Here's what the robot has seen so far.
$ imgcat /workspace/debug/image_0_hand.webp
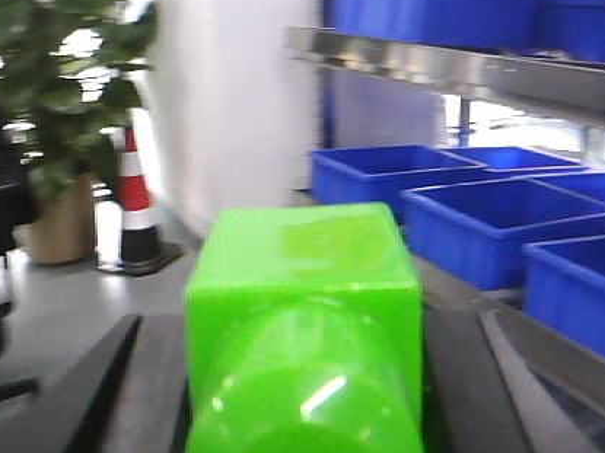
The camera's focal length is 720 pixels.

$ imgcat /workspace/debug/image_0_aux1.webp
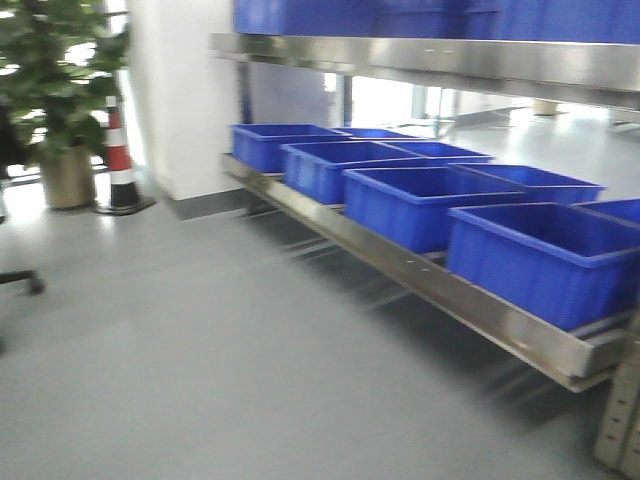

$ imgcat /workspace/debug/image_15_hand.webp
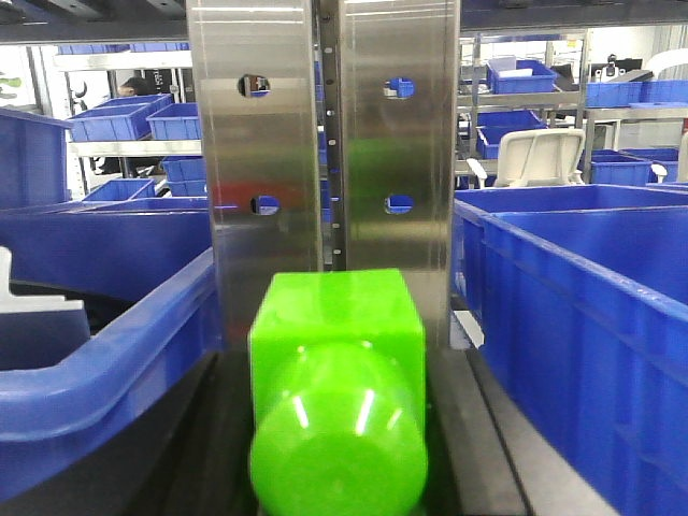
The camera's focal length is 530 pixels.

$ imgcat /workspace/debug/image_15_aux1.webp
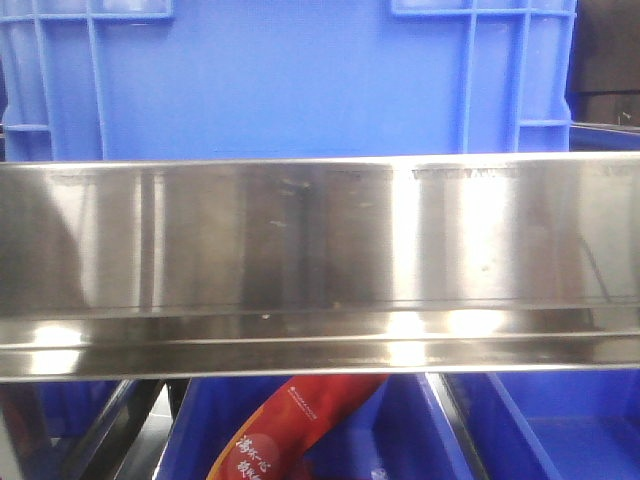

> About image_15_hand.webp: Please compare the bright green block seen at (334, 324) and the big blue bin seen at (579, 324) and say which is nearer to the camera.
the bright green block
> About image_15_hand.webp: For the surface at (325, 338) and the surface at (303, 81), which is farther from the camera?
the surface at (303, 81)
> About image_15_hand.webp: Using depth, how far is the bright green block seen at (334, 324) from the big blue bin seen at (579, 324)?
27.5 centimeters
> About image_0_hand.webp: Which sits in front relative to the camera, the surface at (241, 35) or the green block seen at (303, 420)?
the green block seen at (303, 420)
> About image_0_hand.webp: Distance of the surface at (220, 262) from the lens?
9.4 centimeters
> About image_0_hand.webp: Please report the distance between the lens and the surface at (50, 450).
7.6 centimeters
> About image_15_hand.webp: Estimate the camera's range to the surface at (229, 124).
19.4 centimeters
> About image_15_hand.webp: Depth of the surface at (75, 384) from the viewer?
13.7 centimeters
